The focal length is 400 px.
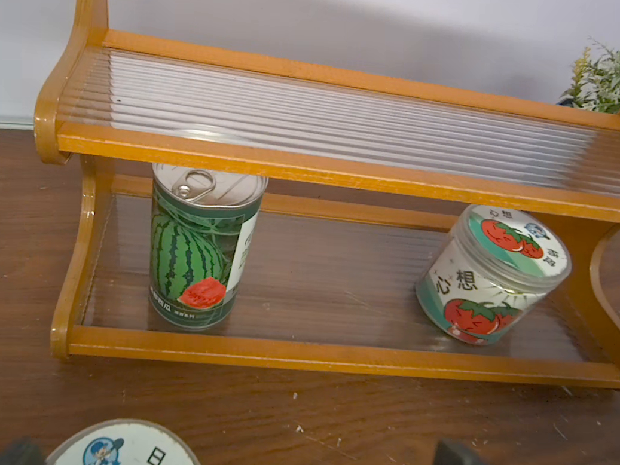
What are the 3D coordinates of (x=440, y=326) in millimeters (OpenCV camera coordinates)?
(108, 76, 383)

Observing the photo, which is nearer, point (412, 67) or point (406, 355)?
point (406, 355)

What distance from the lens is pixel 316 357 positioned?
12.53 inches

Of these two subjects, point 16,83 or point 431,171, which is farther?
point 16,83

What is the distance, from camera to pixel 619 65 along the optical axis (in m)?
0.484

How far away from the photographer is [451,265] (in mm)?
359

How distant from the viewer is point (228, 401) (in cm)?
29.6

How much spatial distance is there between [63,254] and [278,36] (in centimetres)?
33.9

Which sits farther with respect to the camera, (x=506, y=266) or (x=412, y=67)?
(x=412, y=67)

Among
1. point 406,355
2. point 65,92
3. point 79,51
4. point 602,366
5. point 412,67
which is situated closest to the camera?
point 65,92

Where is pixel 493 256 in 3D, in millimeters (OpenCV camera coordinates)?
(131, 16, 333)

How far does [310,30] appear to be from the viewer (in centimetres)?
49.0

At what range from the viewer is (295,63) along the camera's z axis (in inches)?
12.92

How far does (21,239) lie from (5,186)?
76 mm

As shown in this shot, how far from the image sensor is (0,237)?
0.322 m

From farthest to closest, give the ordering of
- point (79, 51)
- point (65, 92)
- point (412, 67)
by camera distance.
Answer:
point (412, 67) → point (79, 51) → point (65, 92)

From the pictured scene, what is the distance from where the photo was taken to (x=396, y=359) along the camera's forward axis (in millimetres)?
342

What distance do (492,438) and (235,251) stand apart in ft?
0.804

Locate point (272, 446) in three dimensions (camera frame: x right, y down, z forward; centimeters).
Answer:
(-2.9, 14.0, 28.7)

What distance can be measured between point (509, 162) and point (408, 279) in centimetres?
14.4

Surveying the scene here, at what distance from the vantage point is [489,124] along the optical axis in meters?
0.357

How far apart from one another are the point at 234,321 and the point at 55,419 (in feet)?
0.472

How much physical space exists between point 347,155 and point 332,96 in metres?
0.074
